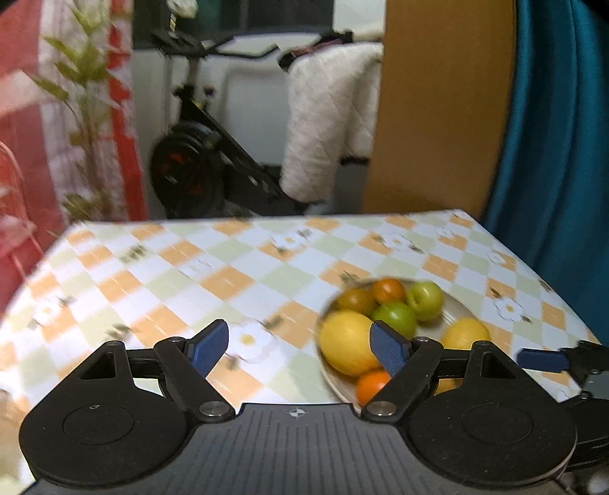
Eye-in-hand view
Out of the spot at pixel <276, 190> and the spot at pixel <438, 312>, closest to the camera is the spot at pixel <438, 312>.
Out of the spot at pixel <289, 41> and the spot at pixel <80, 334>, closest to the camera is the spot at pixel <80, 334>.
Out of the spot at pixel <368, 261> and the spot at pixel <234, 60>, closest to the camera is the spot at pixel <368, 261>.
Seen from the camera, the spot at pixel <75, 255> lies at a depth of thirty-nine centimetres.
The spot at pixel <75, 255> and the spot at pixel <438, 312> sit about fifty-six centimetres from each other.
